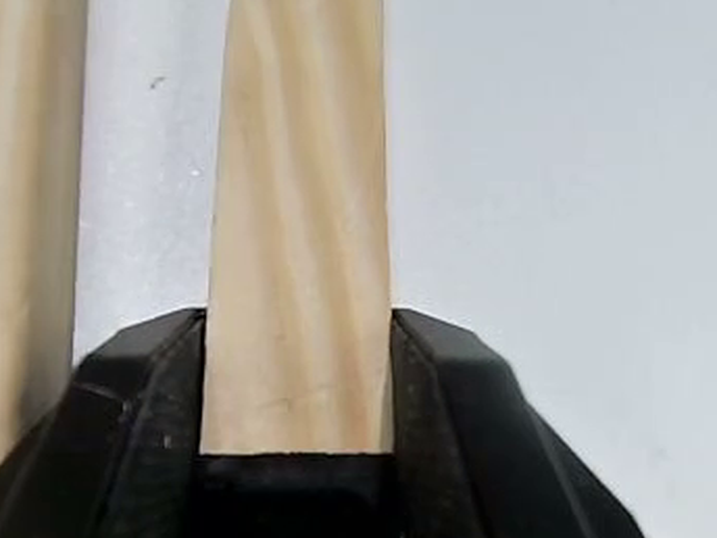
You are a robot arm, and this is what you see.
(1) Can you tell me whether the point at (201, 463) or the point at (572, 176) is closer to the camera?
A) the point at (572, 176)
B) the point at (201, 463)
Solution: B
(2) Tell me the distance between the camera and the thin black-tipped wooden crossbar at (294, 126).
A) 0.094 meters
B) 0.178 meters
Solution: A
(3) How far is the point at (119, 320) from where the picture was taken?
A) 0.048 meters
B) 0.093 meters
Solution: B
(4) Distance of the point at (465, 144) from the lens?
A) 0.106 meters
B) 0.049 meters
C) 0.226 meters
Solution: A
(5) Which lies at the greater depth: the point at (297, 207) or the point at (165, 395)?
A) the point at (165, 395)
B) the point at (297, 207)
Solution: B
